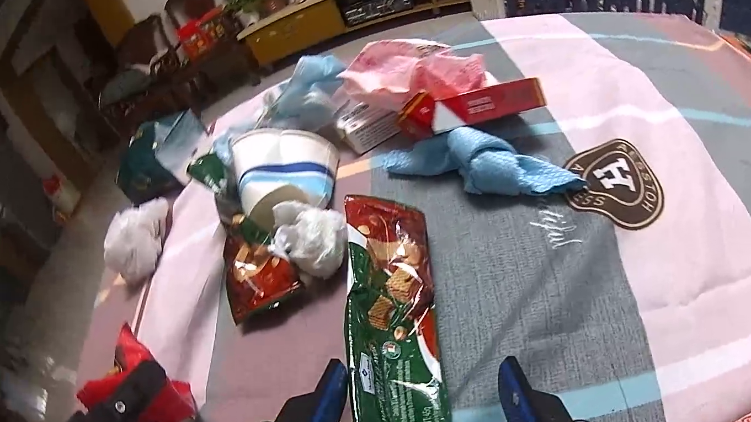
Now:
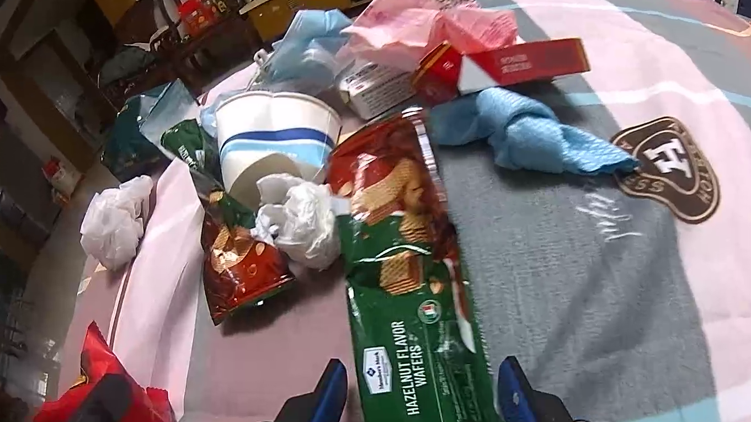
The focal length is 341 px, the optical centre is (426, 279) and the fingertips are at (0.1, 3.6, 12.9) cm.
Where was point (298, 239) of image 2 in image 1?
[307, 253]
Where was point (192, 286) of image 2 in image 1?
[214, 294]
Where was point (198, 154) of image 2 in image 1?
[222, 183]
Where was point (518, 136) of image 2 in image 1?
[480, 167]
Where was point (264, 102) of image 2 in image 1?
[274, 140]
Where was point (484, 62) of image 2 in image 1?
[454, 106]
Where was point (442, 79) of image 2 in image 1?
[420, 122]
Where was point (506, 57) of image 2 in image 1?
[472, 100]
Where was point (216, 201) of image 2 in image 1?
[237, 222]
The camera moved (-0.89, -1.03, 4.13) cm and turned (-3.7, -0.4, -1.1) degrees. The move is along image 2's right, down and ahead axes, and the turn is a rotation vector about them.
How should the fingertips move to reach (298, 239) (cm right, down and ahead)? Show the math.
In image 1: (307, 253)
Lens distortion: small
Corrected for the turn = (307, 253) rotated by (3.7, 0.4, 1.1) degrees = (310, 229)
Parallax in x = 310 - 298 = 12 px
Pixels from centre = 310 - 426 = -116 px
Depth = (focal length * move right - pixels from centre * move ahead) / parallax = (341 * (-0.89) - (-116) * 4.13) / 12 = (-303.49 - (-479.08)) / 12 = 175.59 / 12 = 14.6 cm
Right of the camera ≈ -5.9 cm
Down from the camera ≈ -1.8 cm
Offset = (right, down, depth) - fingertips = (-5.9, -1.8, 14.6) - (0.1, 3.6, 12.9) = (-6.0, -5.4, 1.7) cm
Between the fingers? no
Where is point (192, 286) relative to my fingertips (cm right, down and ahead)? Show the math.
In image 1: (214, 294)
Lens distortion: too large to triangulate
Depth by eye ≈ 18.0 cm
Right of the camera ≈ -14.9 cm
Down from the camera ≈ 0.4 cm
Offset = (right, down, depth) - fingertips = (-14.9, 0.4, 18.0) - (0.1, 3.6, 12.9) = (-15.0, -3.2, 5.1) cm
Between the fingers? no
